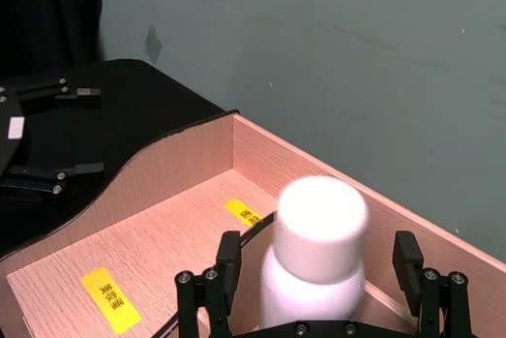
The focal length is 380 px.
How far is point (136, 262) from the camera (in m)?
0.24
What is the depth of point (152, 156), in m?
0.27
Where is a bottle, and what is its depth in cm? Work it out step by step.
Pixel: (312, 278)
Edges: (267, 250), (361, 256)
Size in the image = sqrt((361 - 267)**2 + (256 - 250)**2) = 94 px
Real size ~ 3.7 cm
Depth = focal length * real size / size in the image = 380 * 3.7 / 94 = 15.0 cm
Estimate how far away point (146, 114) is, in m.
0.59
